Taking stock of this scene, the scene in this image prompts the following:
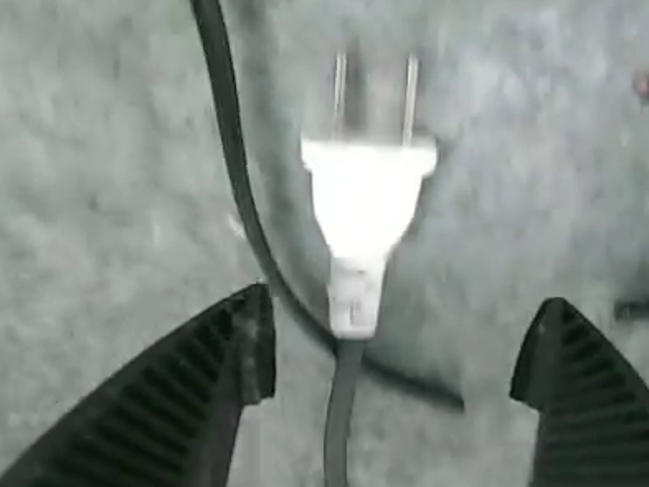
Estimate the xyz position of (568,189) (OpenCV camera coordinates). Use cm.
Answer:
(5.0, -1.1, 15.3)

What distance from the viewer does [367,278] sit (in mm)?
156

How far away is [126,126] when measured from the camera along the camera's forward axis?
139mm

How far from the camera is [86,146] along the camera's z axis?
140 millimetres

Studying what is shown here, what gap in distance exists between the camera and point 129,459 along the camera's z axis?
0.093m

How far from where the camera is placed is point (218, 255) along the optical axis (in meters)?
0.154

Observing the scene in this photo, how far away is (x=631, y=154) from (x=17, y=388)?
0.457 feet

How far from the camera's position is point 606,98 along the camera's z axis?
143 mm

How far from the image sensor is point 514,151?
148 mm

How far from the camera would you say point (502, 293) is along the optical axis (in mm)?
165

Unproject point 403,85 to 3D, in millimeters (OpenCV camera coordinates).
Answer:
(15, -30, 139)

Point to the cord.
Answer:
(339, 456)

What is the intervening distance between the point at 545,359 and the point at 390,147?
0.051 m

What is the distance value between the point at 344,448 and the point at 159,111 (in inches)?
3.60

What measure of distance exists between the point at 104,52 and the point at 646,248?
0.118 metres

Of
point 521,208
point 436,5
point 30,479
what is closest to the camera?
point 30,479

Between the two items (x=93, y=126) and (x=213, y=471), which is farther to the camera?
(x=93, y=126)

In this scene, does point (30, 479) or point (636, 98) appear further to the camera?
point (636, 98)
